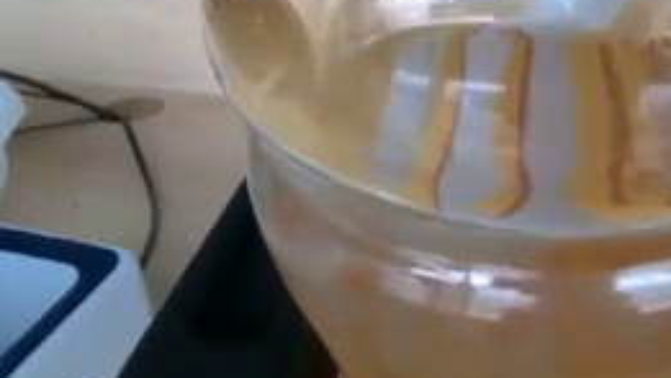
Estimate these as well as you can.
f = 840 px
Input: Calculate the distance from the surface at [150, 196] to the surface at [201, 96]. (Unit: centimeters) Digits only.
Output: 15.6
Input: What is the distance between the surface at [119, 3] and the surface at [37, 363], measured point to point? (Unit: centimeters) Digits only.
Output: 41.9
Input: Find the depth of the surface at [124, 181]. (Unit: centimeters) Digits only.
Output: 57.0
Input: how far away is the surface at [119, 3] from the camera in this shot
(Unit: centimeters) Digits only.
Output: 68.4
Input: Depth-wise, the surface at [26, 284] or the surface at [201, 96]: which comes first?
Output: surface at [26, 284]
